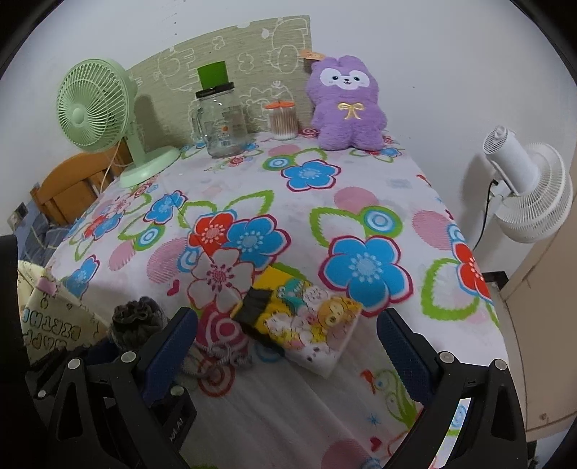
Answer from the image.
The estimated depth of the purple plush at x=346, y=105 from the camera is 30.7 cm.
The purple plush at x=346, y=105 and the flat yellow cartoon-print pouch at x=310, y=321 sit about 34.5 cm from each other.
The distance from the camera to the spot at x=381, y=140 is 33.3 cm.
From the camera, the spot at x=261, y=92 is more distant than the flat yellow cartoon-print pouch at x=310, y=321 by 28.0 cm.
